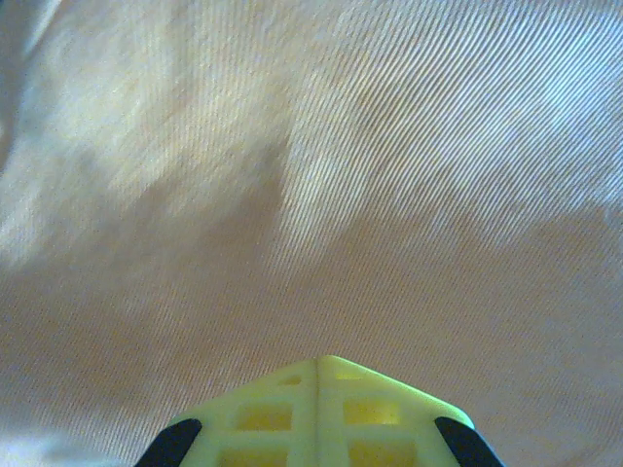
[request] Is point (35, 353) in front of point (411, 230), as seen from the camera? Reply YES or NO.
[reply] NO
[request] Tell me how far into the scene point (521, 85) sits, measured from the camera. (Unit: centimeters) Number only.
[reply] 10.7
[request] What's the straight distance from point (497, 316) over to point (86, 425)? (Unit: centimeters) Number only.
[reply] 16.7
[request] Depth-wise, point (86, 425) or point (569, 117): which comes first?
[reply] point (569, 117)
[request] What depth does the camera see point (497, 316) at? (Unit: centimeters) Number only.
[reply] 12.6
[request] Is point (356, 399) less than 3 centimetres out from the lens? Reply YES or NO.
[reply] NO
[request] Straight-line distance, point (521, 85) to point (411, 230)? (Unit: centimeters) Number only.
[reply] 5.2
